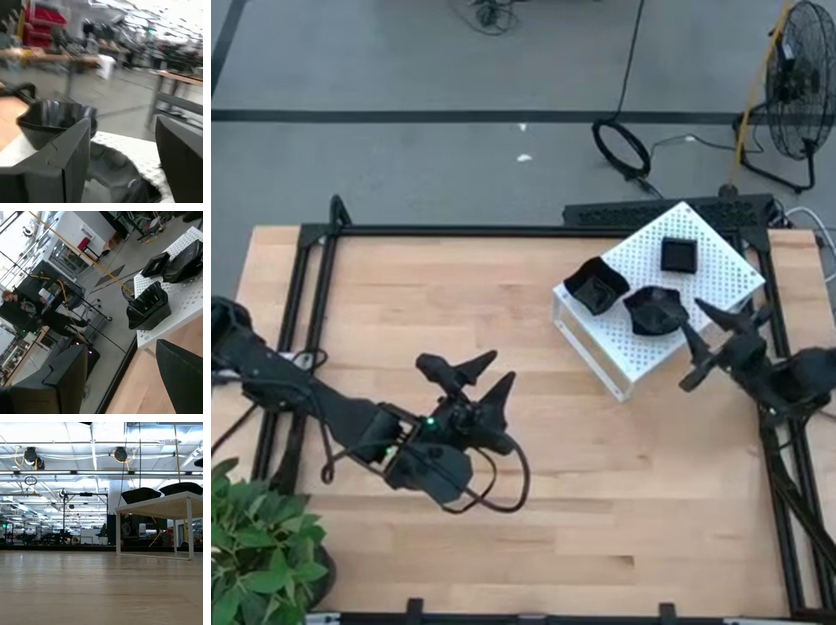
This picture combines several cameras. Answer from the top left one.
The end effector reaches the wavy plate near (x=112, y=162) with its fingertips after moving 0.1 centimeters left, 7.6 centimeters down and 6.1 centimeters forward.
